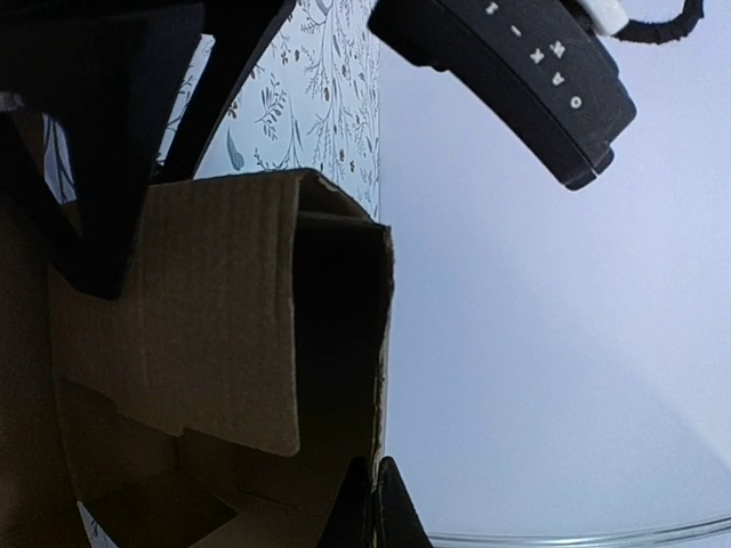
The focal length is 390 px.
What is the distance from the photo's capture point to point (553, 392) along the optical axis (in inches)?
22.00

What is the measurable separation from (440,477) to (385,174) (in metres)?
0.529

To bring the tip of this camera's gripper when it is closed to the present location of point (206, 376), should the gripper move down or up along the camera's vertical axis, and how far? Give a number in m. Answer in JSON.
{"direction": "up", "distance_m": 0.031}

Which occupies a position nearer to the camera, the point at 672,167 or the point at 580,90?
the point at 580,90

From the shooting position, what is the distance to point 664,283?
1.628 feet

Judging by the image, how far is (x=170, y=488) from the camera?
0.443ft

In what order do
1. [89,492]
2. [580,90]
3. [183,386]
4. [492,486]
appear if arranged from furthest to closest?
[492,486]
[89,492]
[183,386]
[580,90]

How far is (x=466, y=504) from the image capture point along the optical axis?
61.2 cm

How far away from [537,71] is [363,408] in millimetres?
109

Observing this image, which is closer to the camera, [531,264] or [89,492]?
[89,492]

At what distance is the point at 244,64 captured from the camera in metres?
0.088

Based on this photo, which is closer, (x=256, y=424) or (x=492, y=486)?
(x=256, y=424)

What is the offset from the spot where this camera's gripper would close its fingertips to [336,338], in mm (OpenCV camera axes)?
(-11, -31, 32)

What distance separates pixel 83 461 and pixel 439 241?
538 millimetres

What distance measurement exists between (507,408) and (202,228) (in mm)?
616

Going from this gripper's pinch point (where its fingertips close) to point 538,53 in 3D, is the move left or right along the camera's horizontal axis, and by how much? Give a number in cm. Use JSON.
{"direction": "right", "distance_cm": 2.4}

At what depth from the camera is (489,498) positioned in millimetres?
600

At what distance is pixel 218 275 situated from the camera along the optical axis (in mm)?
71

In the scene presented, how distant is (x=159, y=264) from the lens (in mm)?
76

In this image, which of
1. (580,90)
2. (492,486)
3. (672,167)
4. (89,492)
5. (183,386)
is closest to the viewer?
(580,90)

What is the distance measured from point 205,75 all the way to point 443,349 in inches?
22.16

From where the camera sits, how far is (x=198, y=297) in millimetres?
73

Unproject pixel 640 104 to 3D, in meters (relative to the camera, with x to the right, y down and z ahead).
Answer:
(0.438, -0.269, 0.480)

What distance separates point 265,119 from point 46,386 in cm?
22.1

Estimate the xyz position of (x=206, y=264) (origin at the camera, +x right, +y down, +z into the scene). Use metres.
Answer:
(-0.031, -0.001, 0.072)

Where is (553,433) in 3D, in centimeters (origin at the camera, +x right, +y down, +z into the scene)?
(31.1, 27.0, 56.3)

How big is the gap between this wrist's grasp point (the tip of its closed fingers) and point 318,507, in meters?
0.060
